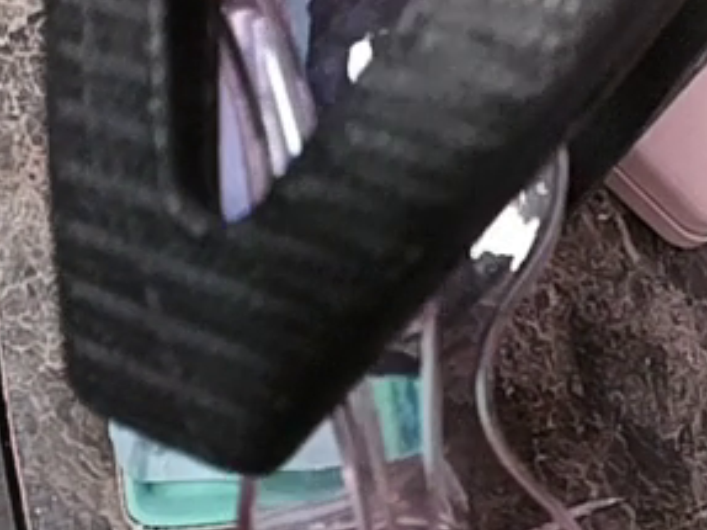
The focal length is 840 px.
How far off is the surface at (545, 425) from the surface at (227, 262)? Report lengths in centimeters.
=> 22.4 centimetres
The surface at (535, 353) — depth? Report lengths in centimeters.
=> 26.1 centimetres
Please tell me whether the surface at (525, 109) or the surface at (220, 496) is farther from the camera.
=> the surface at (220, 496)
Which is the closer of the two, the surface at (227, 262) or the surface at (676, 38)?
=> the surface at (227, 262)
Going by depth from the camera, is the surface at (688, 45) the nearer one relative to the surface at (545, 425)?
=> yes
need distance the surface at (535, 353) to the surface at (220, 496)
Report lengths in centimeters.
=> 10.7 centimetres
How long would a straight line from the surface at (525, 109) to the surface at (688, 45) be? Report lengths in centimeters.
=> 8.2 centimetres
